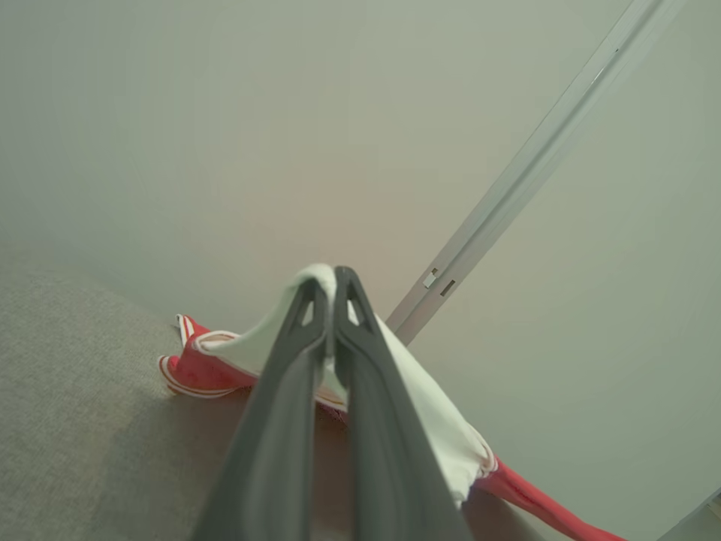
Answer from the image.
> Which object has the greater depth, the pale wall near (176,113) or the spot at (563,368)?
A) the pale wall near (176,113) B) the spot at (563,368)
B)
> In the actual world, the spot at (558,130) is how far from the pale wall near (176,113)?
A) 585 mm B) 297 mm C) 151 mm
A)
> What depth does the camera see the spot at (87,303) at?
A) 264 mm B) 142 mm C) 77 mm
A)
> Check whether the distance from the camera to the spot at (604,444) is below 2000 mm.
A) No B) Yes
B)
> For this image, determine the depth of the spot at (689,344).
A) 1680 mm B) 3421 mm C) 825 mm
C)
